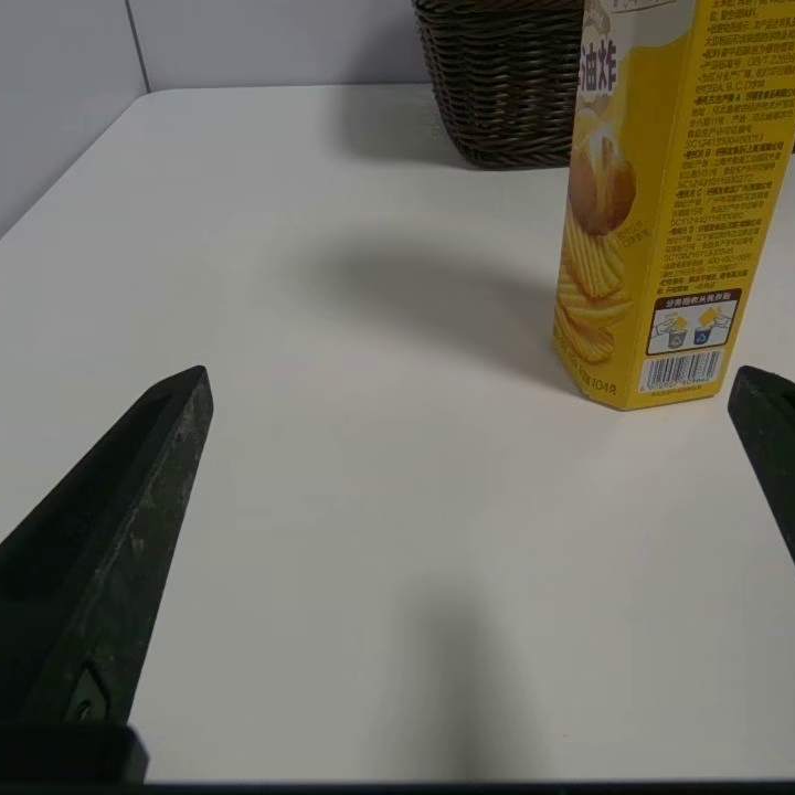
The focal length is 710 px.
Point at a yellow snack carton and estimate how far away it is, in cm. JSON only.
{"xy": [678, 199], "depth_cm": 22.0}
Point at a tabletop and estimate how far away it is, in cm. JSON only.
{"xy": [370, 497], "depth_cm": 24.9}
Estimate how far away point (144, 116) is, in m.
0.554
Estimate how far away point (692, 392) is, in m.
0.276
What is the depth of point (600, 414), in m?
0.277
